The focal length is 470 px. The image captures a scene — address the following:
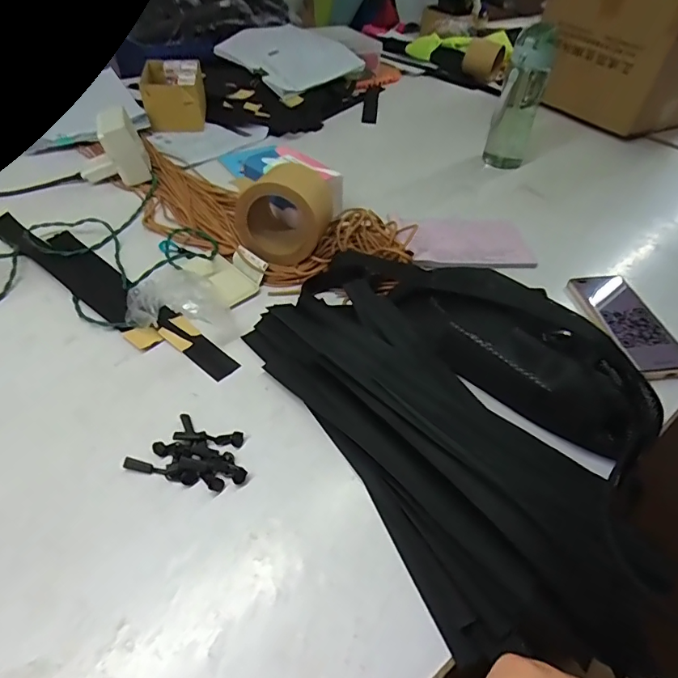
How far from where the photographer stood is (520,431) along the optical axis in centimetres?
44.4

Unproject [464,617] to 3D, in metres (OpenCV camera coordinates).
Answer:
(0.088, 0.197, 0.330)

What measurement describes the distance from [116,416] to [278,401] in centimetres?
15.1

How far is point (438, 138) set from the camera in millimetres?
859

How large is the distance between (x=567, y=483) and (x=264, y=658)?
0.28 m

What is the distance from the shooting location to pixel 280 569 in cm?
35.3

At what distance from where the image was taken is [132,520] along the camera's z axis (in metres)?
0.37

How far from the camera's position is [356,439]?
41.5cm

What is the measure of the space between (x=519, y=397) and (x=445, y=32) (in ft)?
3.83

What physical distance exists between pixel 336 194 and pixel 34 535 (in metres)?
0.52

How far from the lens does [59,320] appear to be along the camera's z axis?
1.674ft

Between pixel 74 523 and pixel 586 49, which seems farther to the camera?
pixel 586 49

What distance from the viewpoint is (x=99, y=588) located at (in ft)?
1.10

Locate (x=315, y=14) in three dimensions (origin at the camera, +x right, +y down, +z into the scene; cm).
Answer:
(-10.5, -142.2, 205.5)

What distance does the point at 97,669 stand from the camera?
0.30m

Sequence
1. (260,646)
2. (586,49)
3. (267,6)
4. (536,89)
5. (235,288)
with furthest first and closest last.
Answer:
(267,6) → (586,49) → (536,89) → (235,288) → (260,646)

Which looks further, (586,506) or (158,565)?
(586,506)

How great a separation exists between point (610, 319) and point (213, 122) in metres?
0.77

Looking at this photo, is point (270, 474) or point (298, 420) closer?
point (270, 474)

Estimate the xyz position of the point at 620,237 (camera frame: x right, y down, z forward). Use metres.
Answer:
(0.563, -0.203, 0.935)

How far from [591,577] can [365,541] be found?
0.562 feet

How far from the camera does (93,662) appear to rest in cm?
30.5

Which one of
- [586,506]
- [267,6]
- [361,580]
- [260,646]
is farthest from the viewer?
[267,6]
